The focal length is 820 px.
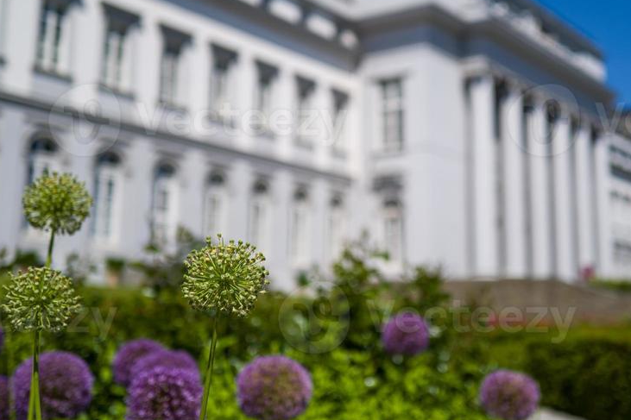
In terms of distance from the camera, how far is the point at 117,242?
2695 centimetres

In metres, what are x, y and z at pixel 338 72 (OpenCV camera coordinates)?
(1.09, -6.32, 37.39)

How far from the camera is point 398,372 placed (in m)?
7.19

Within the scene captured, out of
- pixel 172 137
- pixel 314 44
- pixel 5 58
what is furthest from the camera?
pixel 314 44

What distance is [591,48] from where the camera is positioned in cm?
5212

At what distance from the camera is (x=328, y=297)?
812 centimetres

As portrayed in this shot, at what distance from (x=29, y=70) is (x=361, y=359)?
20.3 meters

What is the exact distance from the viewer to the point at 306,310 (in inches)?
312

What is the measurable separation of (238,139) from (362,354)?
2501cm

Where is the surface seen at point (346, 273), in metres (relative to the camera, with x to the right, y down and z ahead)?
(0.31, 0.62, 8.14)

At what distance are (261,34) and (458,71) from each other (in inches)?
398

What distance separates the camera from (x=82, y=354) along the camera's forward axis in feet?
21.5

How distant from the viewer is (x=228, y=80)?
3228 centimetres

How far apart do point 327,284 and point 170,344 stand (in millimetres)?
2300

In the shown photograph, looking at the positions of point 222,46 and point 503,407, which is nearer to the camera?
point 503,407

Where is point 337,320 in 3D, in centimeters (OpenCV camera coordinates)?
(21, 103, 781)

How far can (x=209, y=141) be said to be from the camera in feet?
101

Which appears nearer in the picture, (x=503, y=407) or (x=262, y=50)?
(x=503, y=407)

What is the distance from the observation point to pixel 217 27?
31599 mm

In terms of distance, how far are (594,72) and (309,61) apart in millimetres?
24568

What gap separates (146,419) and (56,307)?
60.2 inches

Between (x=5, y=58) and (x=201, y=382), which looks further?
(x=5, y=58)

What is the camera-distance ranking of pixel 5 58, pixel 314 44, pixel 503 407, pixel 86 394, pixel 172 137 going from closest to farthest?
pixel 86 394
pixel 503 407
pixel 5 58
pixel 172 137
pixel 314 44
